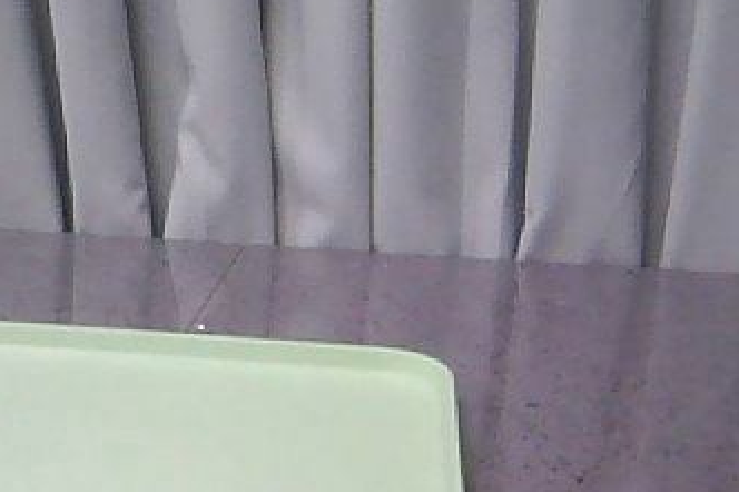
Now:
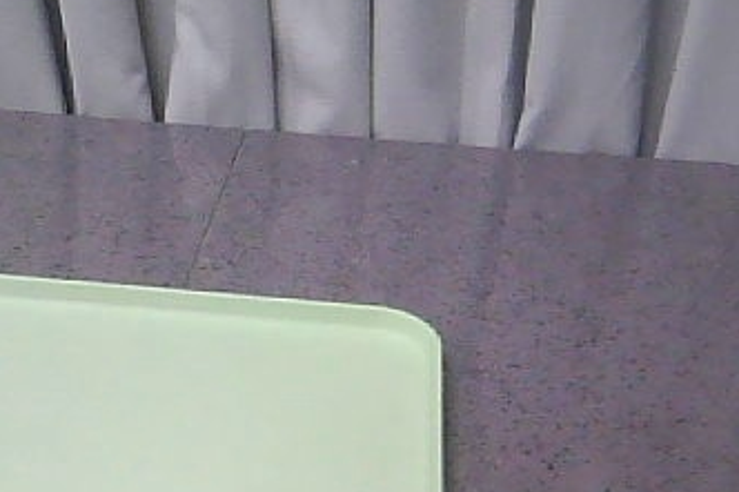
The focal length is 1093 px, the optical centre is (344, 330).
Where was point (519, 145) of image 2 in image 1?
[522, 256]
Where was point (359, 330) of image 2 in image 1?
[364, 374]
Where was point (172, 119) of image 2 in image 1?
[171, 235]
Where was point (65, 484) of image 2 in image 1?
[37, 480]
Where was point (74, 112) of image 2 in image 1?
[72, 230]
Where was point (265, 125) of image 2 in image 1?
[265, 240]
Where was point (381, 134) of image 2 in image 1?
[382, 247]
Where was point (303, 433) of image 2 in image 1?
[305, 447]
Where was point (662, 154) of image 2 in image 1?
[667, 264]
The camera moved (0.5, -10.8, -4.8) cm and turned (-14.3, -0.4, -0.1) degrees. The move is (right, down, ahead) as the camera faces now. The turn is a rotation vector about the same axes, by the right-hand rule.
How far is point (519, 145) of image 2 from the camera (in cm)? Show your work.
In image 1: (522, 256)
Lens distortion: small
With the camera's turn undone = (522, 256) rotated by (14.3, 0.4, 0.1) degrees = (539, -29)
Shift in y = -29 − 145 = -174 px
Pixels from centre = -29 − 330 = -359 px
Depth = (focal length × move down − pixels from centre × move ahead) ÷ shift = (1093 × (-10.8) − (-359) × (-4.8)) ÷ (-174) = (-11804.4 − 1723.2) ÷ (-174) = -13527.6 ÷ (-174) = 77.7 cm
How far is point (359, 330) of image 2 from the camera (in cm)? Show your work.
In image 1: (364, 374)
Lens distortion: small
With the camera's turn undone = (364, 374) rotated by (14.3, 0.4, 0.1) degrees = (372, 98)
Shift in y = 98 − 330 = -232 px
Pixels from centre = 98 − 330 = -232 px
Depth = (focal length × move down − pixels from centre × move ahead) ÷ shift = (1093 × (-10.8) − (-232) × (-4.8)) ÷ (-232) = (-11804.4 − 1113.6) ÷ (-232) = -12918 ÷ (-232) = 55.7 cm
